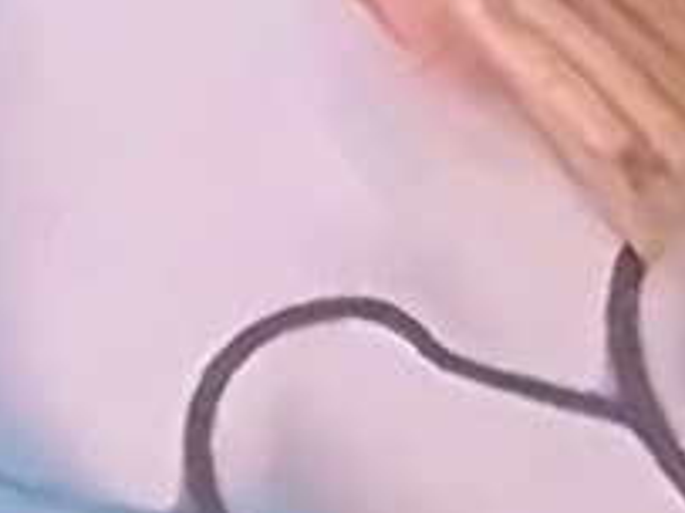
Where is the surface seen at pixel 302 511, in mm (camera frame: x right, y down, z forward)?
(-7, 43, 354)

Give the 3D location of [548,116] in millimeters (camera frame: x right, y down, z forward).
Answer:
(38, -26, 391)

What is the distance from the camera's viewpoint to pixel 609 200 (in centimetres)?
38.9

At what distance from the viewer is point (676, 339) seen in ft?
1.25

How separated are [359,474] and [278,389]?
2.0 centimetres

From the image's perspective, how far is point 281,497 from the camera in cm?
35.5

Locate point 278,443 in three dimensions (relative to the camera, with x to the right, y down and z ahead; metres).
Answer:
(-0.011, 0.032, 0.360)

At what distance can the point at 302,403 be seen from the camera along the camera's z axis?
0.36 meters

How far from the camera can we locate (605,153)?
0.39m

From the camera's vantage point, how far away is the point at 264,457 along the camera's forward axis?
1.175 ft

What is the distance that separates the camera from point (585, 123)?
392mm

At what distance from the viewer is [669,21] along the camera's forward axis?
0.40m

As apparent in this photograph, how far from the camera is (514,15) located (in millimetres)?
392
